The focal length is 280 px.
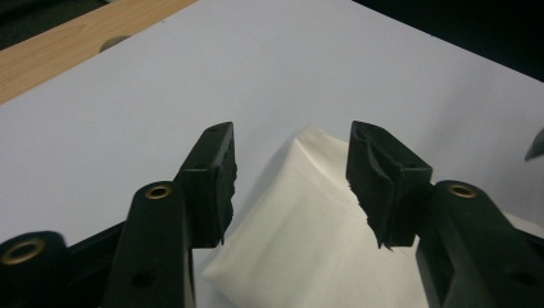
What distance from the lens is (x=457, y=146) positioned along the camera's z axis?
244 mm

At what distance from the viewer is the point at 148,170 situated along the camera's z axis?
8.05 inches

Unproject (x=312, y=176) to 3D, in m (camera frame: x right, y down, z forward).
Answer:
(0.031, 0.017, 0.214)

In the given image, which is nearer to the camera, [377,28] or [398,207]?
[398,207]

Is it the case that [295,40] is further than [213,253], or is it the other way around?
[295,40]

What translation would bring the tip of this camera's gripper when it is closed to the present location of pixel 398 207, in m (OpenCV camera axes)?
(0.030, 0.019, -0.031)

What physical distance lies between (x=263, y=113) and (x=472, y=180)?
18.1cm

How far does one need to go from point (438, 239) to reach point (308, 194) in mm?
134

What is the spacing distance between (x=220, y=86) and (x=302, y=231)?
152 millimetres

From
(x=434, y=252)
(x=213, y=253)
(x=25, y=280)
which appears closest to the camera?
(x=25, y=280)

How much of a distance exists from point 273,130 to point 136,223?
0.176 meters

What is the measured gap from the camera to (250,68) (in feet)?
0.904

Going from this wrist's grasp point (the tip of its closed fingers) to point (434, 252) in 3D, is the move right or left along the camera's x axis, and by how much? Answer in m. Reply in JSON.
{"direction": "right", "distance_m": 0.038}

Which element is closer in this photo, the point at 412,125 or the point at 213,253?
the point at 213,253

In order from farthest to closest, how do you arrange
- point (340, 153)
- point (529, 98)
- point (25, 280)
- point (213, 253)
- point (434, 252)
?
point (529, 98) → point (340, 153) → point (213, 253) → point (434, 252) → point (25, 280)

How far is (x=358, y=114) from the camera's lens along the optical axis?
252 millimetres

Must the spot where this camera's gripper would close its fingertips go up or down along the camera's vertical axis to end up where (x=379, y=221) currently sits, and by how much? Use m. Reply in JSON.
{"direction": "down", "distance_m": 0.025}

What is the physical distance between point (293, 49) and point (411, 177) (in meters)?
0.254

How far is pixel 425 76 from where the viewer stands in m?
0.294

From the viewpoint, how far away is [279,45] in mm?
301

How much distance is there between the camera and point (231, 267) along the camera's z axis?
6.75 inches

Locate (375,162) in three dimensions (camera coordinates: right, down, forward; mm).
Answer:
(33, 3, 88)

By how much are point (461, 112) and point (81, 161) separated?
1.103 feet

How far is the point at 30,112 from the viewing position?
0.226 m

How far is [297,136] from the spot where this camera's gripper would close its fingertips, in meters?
0.127

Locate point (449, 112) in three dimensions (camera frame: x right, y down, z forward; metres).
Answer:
(0.172, -0.041, 0.268)

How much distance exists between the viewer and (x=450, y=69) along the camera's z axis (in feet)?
0.998
